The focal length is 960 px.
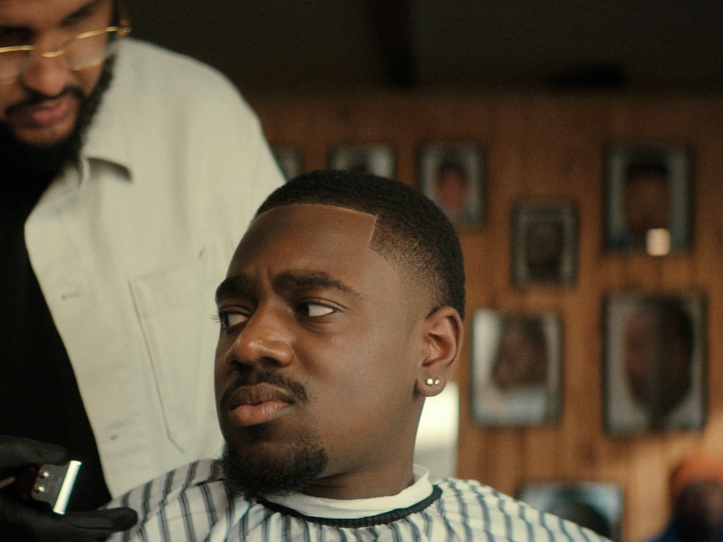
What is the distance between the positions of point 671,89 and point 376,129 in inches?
51.4

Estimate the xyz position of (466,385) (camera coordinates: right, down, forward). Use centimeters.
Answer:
(46, 50, 426)

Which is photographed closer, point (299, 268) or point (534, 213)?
point (299, 268)

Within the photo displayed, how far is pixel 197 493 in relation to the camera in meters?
1.14

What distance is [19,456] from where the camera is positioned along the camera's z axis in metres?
1.03

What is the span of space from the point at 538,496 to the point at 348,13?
7.21 feet

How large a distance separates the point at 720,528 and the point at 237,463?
2.86m

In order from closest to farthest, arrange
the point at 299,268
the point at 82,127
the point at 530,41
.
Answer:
1. the point at 299,268
2. the point at 82,127
3. the point at 530,41

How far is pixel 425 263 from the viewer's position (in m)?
1.17

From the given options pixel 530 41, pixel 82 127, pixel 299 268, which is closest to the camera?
pixel 299 268

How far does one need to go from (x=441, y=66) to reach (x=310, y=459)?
3346mm

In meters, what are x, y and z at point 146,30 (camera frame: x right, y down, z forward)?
(-0.79, -0.88, 3.50)

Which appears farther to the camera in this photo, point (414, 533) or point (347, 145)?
point (347, 145)

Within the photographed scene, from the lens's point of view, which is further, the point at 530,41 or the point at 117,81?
the point at 530,41

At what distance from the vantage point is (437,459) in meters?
3.38

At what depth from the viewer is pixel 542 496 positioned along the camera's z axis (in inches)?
166

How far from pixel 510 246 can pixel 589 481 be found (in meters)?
1.08

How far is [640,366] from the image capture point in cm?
421

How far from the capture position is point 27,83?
1183 millimetres

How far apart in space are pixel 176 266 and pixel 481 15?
2530mm

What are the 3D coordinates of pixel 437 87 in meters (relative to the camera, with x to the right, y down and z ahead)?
(0.34, -0.82, 4.34)

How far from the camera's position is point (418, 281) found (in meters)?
1.15

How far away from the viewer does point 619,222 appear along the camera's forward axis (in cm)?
425
